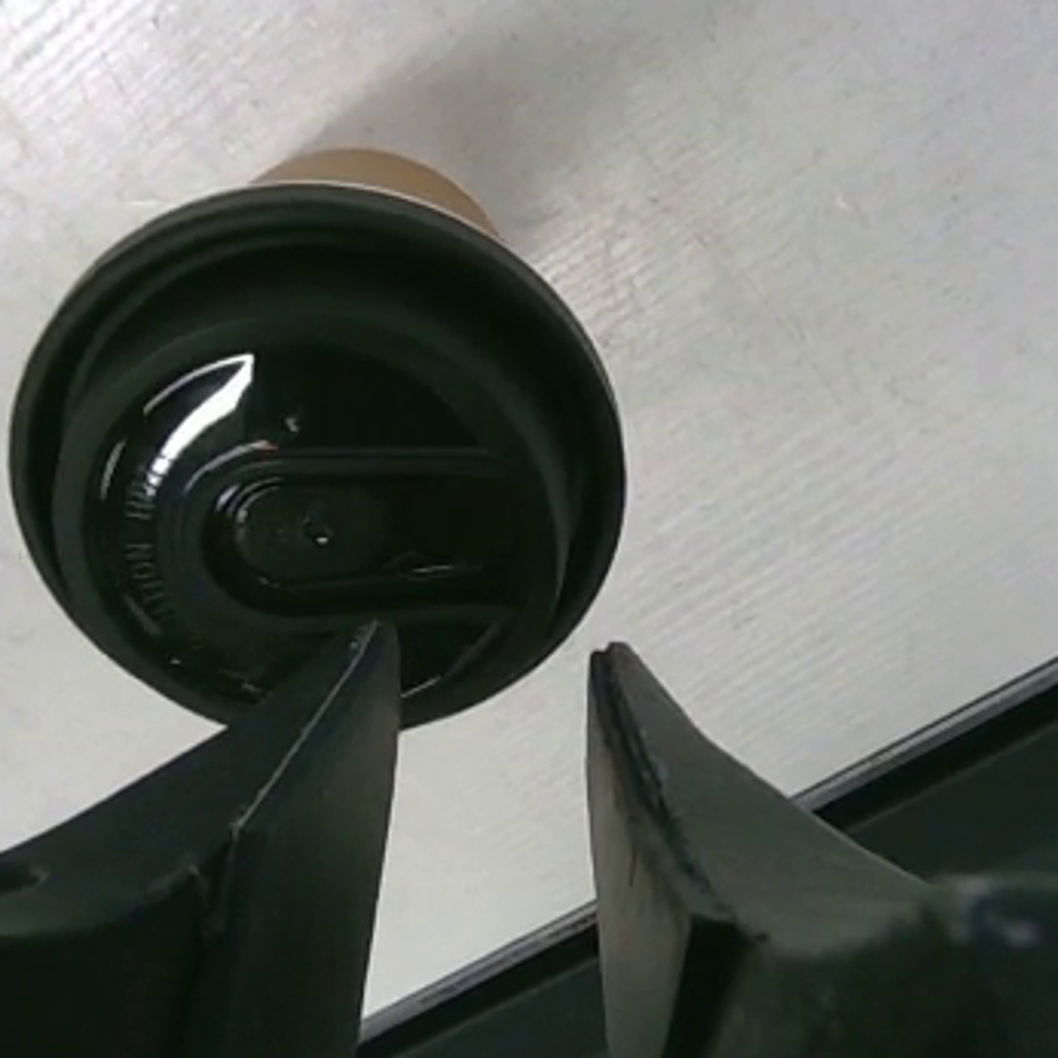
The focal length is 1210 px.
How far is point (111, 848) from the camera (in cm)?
8.1
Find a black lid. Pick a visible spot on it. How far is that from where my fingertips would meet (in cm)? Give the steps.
Where the fingertips would meet: pixel (488, 660), depth ≈ 14.9 cm
Black lid: pixel (313, 414), depth ≈ 15.7 cm
Forward = object depth − fingertip depth = 15.7 − 14.9 = 0.8 cm
Right of the fingertips ≈ -2.3 cm
Down from the fingertips ≈ -3.1 cm
Straight-line distance = √(forward² + right² + down²) = √(0.8² + (-2.3)² + (-3.1)²) = 3.9 cm
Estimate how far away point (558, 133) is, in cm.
24.7
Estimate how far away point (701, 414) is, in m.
0.279
